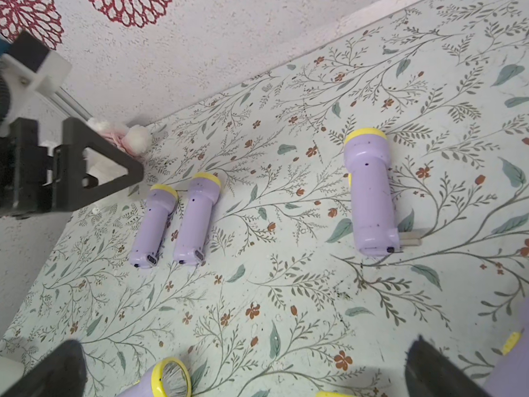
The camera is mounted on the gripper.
What's the lateral misalignment of the lilac flashlight at (163, 197) relative to the jaws? Answer in m.
Answer:
left by 0.134 m
how far till the fingertips are even with the lilac flashlight at (163, 197)
Answer in m.
Answer:
0.386 m
